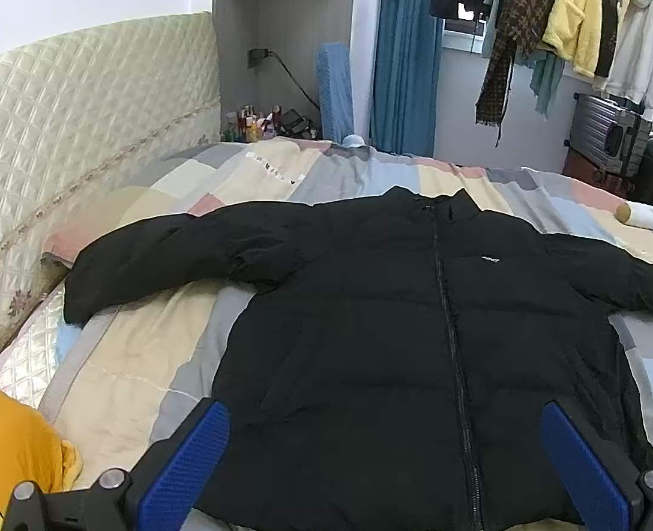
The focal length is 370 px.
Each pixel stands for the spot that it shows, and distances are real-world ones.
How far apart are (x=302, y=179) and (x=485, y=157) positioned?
1.86m

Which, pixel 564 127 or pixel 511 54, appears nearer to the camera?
pixel 511 54

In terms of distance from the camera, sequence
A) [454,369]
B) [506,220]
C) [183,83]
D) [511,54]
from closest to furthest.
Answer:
1. [454,369]
2. [506,220]
3. [183,83]
4. [511,54]

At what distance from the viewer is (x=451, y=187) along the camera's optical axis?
919 millimetres

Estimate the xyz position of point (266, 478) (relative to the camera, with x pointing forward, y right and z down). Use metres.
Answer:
(0.303, -0.063, 0.196)

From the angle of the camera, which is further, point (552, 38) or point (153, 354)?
point (552, 38)

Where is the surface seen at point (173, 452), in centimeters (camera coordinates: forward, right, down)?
(7.9, -4.0, 4.5)

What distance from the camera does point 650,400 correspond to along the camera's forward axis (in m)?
0.34

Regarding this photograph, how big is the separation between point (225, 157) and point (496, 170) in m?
0.78

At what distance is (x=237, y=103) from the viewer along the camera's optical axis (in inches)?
56.18

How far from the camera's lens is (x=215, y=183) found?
801 millimetres

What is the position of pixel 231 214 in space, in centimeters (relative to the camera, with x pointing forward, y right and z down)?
(61.6, -16.3, -8.7)

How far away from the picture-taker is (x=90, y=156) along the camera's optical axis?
713 mm

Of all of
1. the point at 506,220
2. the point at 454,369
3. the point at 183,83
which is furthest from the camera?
the point at 183,83

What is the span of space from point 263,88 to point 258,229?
1.22 meters

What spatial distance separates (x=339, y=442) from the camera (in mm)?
329

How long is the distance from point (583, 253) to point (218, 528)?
2.362 feet

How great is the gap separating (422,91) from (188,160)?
1.71m

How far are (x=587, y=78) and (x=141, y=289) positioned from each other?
1.58 metres

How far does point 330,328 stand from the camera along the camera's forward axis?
476 millimetres

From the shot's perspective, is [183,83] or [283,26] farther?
[283,26]

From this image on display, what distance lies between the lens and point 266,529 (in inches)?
10.66

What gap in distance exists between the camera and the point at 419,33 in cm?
185.5
